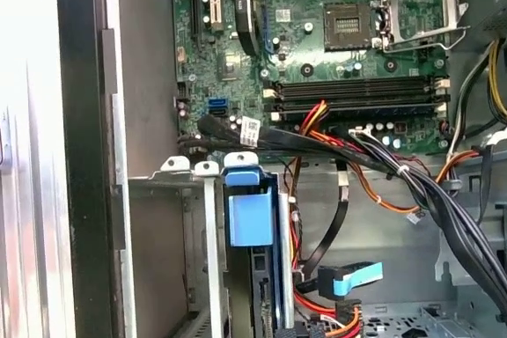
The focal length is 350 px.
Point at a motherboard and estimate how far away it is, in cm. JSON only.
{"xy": [265, 53], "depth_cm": 31.7}
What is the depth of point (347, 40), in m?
0.313
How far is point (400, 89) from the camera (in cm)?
30.7
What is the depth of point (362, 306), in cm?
33.4
